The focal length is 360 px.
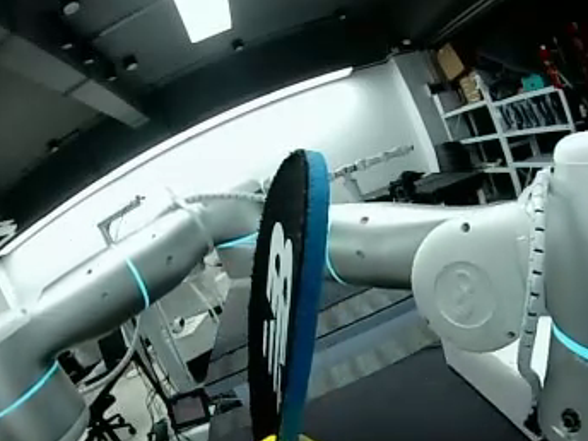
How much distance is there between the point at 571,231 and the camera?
15.1 cm

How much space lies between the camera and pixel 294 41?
471.6 cm

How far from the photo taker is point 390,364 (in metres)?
0.877

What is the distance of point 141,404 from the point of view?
2.938m

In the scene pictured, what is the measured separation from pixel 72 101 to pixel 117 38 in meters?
1.212

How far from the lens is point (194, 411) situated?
1709 mm

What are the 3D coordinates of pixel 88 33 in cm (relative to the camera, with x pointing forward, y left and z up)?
(250.3, 174.8, 178.8)

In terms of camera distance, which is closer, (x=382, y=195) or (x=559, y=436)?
(x=559, y=436)

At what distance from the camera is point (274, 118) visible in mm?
4803

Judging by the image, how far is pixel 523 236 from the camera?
193 mm

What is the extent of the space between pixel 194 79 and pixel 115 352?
3.901 m

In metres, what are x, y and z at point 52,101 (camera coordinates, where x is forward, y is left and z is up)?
(3.278, 2.670, 1.535)

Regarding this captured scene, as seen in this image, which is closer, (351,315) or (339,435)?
(339,435)

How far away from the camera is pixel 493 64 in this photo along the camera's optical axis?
3.116m

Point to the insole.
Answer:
[281, 349]

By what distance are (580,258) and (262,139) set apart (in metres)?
4.800

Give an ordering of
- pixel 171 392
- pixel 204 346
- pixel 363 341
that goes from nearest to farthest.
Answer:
1. pixel 363 341
2. pixel 171 392
3. pixel 204 346

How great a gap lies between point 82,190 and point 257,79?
279.6 cm
